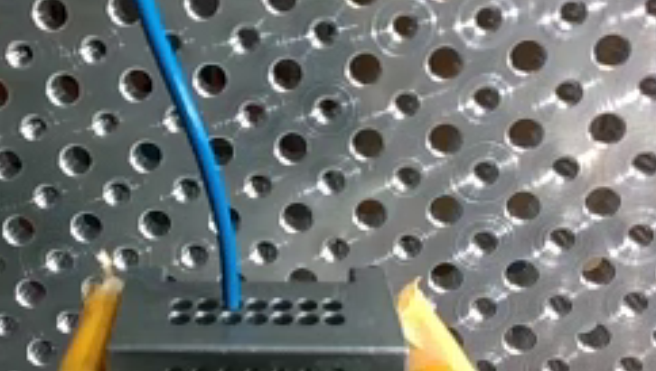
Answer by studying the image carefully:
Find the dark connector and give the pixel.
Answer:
(256,326)

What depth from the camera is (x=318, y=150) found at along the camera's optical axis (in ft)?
0.723

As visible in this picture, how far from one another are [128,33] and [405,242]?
95 millimetres

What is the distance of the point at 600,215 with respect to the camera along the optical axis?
0.228 metres

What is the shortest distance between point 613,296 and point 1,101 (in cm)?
17.8

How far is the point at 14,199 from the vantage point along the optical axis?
0.735 ft

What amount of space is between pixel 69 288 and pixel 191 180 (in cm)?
5.0

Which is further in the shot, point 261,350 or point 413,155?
point 413,155

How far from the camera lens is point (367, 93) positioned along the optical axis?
8.48 inches

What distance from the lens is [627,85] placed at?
0.215 metres

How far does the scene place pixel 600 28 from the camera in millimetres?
210

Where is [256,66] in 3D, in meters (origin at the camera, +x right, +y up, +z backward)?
(-0.019, 0.031, -0.213)

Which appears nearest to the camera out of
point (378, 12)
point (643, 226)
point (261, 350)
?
point (261, 350)

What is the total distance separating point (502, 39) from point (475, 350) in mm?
89

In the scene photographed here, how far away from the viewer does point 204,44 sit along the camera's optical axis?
21.0 centimetres

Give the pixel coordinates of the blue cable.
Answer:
[174, 82]

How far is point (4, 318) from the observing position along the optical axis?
0.239 m

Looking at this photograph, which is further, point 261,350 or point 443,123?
point 443,123

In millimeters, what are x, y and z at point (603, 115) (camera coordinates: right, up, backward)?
(70, 18, -219)
